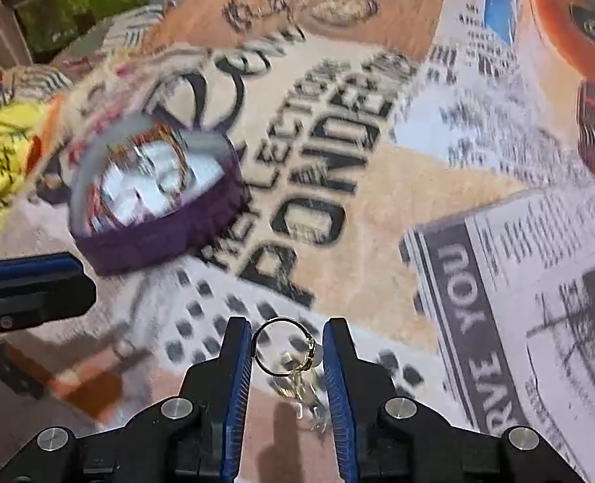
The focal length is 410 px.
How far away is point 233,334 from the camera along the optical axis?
108 mm

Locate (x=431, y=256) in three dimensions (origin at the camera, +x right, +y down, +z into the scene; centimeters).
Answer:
(6.7, 0.8, 19.7)

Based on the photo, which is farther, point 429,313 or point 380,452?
point 429,313

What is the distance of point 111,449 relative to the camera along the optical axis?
68mm

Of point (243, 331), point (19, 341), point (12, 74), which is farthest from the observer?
point (12, 74)

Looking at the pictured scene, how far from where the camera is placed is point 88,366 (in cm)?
17.0

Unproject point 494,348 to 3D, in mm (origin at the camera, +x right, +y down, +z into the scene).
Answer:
(94, 51, 173)

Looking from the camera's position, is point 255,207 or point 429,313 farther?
point 255,207

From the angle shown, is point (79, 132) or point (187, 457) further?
point (79, 132)

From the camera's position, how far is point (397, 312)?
188mm

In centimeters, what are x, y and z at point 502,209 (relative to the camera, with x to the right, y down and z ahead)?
(11.1, -1.7, 20.0)

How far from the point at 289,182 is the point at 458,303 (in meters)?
0.115

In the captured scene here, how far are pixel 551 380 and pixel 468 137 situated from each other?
155mm

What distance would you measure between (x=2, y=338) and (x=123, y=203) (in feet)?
0.346

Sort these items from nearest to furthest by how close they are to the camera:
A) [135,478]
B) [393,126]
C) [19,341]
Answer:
[135,478] → [19,341] → [393,126]

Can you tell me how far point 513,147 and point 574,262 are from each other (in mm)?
93

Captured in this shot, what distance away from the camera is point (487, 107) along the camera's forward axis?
29.6cm

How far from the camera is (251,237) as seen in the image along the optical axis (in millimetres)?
217

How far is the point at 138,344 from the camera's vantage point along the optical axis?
0.181 metres

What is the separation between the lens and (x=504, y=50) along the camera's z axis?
426mm

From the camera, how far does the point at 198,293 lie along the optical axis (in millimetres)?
199

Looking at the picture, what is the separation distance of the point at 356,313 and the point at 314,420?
0.055m

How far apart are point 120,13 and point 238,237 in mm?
1671
